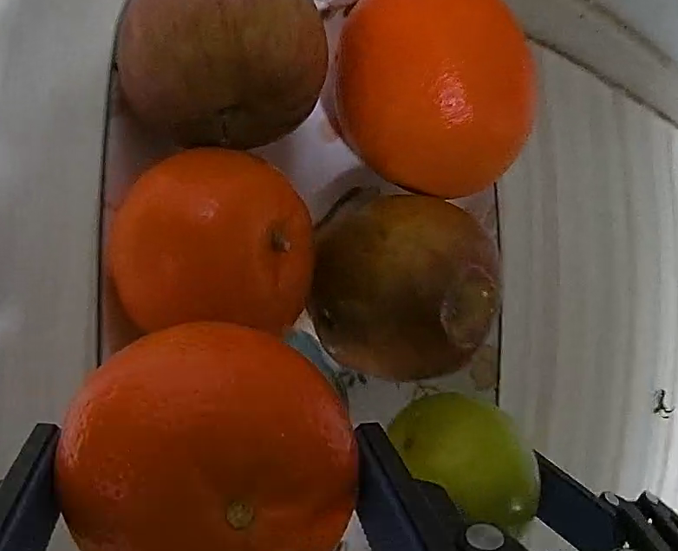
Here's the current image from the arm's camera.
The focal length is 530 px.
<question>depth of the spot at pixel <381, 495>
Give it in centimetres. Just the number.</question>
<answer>9.6</answer>
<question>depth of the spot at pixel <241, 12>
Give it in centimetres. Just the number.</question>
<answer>14.1</answer>
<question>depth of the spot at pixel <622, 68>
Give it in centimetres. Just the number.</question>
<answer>35.2</answer>
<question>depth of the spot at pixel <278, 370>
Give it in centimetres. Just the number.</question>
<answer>10.1</answer>
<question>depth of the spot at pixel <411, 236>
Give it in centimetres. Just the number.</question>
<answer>17.4</answer>
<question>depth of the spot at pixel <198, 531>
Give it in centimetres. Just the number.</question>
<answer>8.6</answer>
